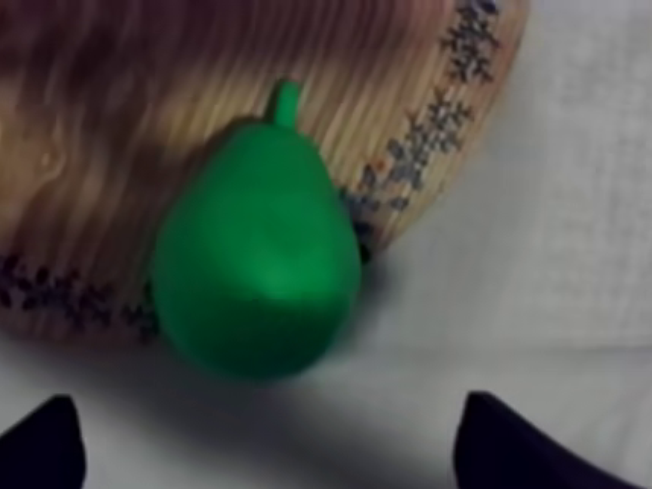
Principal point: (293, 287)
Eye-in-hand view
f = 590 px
1. Where is the pear located with respect to the camera? Answer as x, y, z in cm, with axes x right, y down, z forward.
(-1.0, -0.6, 14.7)
